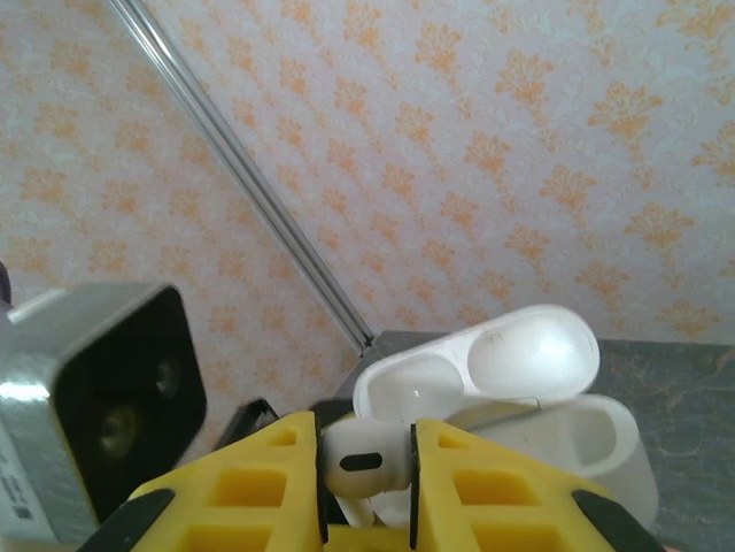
What is the distance between the camera and pixel column 389, row 156?
Answer:
~59.4 cm.
What's the depth to pixel column 262, row 184?
Answer:
~79.1 cm.
I want to know how far the charging case at pixel column 580, row 450 is from the camera.
Answer:
~9.7 cm.
Quick sanity check: pixel column 56, row 403 more than 3 cm out from the camera?
Answer:
Yes.
How far is the charging case at pixel column 580, row 450 to pixel column 262, row 184?
Answer:
~75.9 cm.
If I'm looking through this camera, how far away is pixel column 175, row 458?
Answer:
~10.0 cm.
